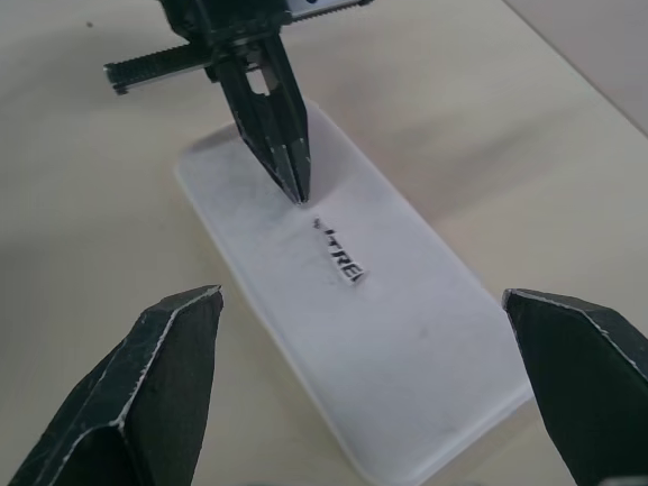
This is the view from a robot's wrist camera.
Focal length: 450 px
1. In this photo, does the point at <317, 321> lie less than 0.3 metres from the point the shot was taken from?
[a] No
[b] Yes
b
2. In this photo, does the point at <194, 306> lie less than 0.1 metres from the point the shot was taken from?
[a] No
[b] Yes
b
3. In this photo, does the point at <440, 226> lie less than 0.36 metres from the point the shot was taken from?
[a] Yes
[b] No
a
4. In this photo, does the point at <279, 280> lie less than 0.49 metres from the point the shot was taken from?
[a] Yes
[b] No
a
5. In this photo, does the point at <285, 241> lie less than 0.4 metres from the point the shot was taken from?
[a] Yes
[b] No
a
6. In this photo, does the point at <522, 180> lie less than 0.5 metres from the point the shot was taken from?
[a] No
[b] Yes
b
